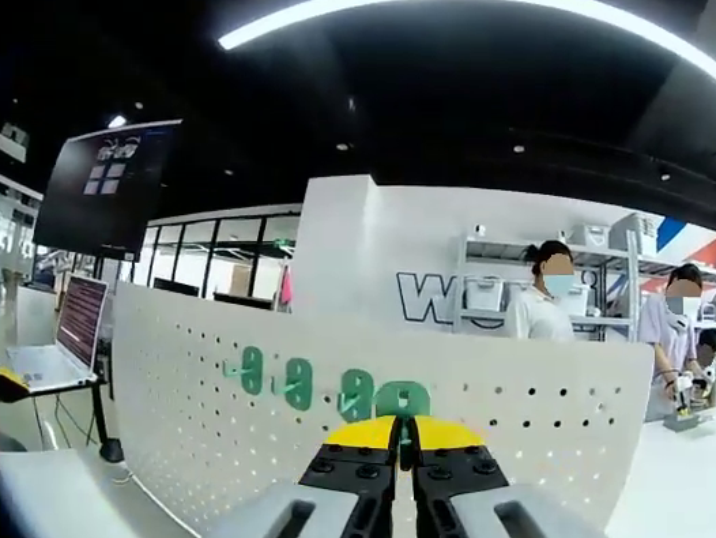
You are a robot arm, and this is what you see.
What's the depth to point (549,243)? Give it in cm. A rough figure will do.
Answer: 120 cm.
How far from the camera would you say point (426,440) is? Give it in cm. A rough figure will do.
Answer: 8 cm.
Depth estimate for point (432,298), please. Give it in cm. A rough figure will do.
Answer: 261 cm.
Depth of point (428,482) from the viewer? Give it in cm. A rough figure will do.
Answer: 6 cm.
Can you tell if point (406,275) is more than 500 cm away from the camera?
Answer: Nope.
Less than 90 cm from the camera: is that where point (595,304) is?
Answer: Nope.
